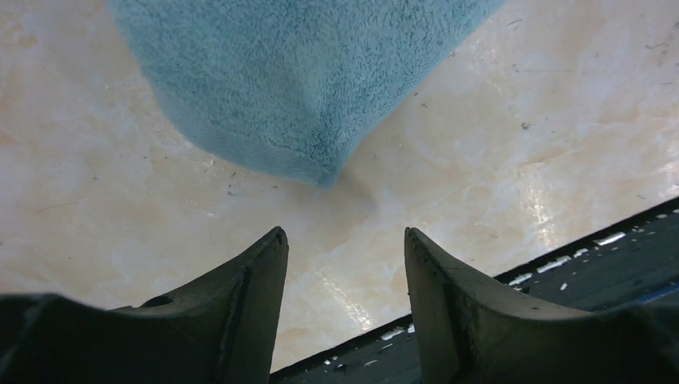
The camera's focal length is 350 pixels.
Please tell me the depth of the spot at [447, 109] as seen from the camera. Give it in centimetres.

approximately 15.1 cm

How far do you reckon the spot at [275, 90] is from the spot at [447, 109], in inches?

approximately 2.9 in

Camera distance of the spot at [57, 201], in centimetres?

approximately 15.6 cm

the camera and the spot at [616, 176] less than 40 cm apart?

yes

